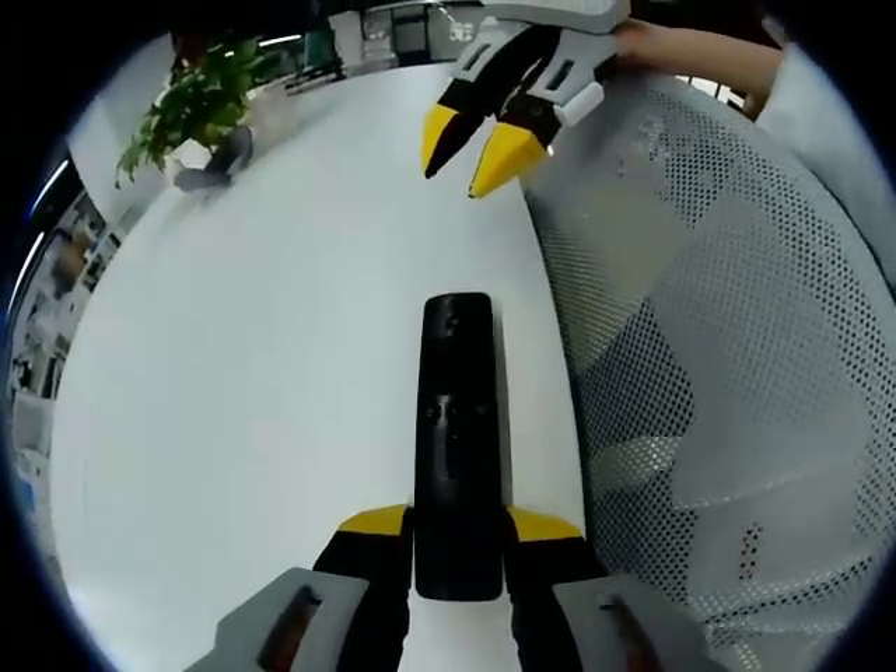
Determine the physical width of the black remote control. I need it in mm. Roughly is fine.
36
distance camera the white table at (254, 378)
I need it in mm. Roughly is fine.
157
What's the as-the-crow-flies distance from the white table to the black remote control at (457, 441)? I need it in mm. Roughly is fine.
141
